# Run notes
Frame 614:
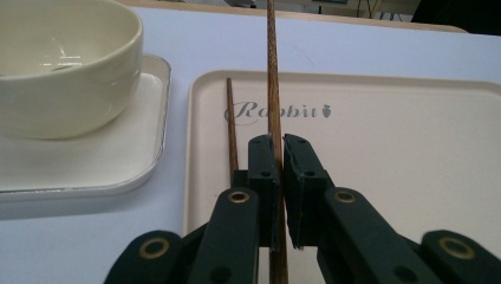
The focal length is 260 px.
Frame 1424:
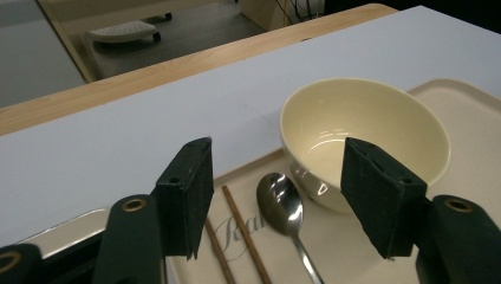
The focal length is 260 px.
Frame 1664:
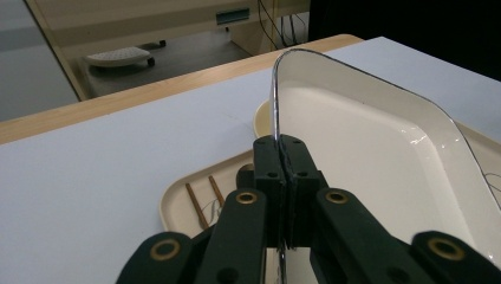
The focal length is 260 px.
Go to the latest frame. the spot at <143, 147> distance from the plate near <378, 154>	26 cm.
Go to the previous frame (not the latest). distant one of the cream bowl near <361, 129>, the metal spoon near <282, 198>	The cream bowl.
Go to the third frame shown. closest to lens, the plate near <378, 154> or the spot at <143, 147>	The plate near <378, 154>.
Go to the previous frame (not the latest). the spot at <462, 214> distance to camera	6 cm.
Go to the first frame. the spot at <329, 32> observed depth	38 cm.
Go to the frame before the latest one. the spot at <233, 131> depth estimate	28 cm.
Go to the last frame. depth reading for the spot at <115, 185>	27 cm.
